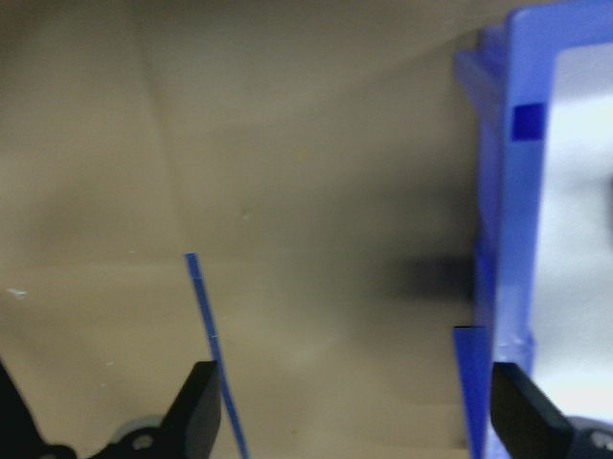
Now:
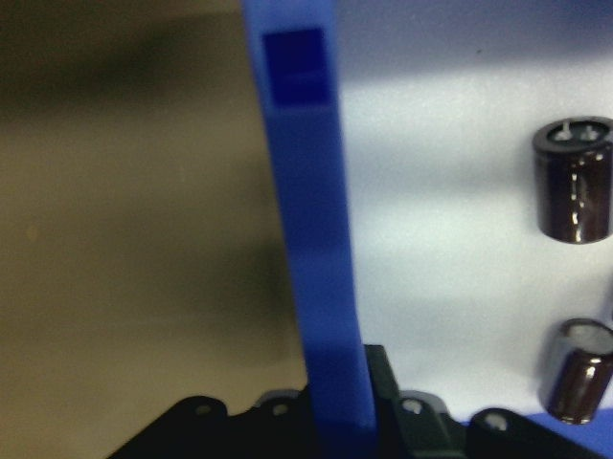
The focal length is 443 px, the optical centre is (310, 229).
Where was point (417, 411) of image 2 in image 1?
on the gripper
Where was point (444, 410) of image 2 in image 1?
on the gripper
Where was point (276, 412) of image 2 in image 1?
on the gripper
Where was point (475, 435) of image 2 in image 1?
on the gripper
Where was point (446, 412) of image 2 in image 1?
on the gripper
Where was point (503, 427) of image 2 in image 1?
on the gripper
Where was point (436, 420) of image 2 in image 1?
on the gripper
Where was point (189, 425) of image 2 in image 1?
on the gripper
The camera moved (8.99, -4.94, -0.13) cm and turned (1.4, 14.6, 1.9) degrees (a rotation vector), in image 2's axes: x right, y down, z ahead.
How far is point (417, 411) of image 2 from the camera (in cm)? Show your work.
Same point in image 1: it moves with the camera, so can't triangulate
Depth by eye ~ 11.3 cm
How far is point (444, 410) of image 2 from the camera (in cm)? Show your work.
Same point in image 1: it moves with the camera, so can't triangulate
Depth by eye ~ 11.4 cm
